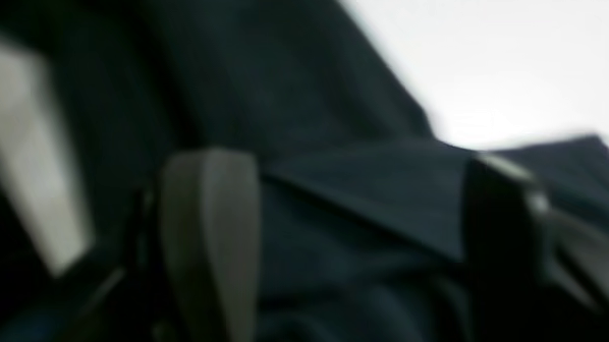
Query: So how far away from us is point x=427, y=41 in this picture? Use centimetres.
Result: Somewhere near 30.8 cm.
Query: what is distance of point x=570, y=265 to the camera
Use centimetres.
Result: Roughly 7.5 cm.
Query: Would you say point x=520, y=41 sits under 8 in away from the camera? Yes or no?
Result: no
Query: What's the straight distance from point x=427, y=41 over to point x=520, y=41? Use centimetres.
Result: roughly 5.5 cm
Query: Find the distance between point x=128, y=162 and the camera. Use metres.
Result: I'd say 0.256 m.
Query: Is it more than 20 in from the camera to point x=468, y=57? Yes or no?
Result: no
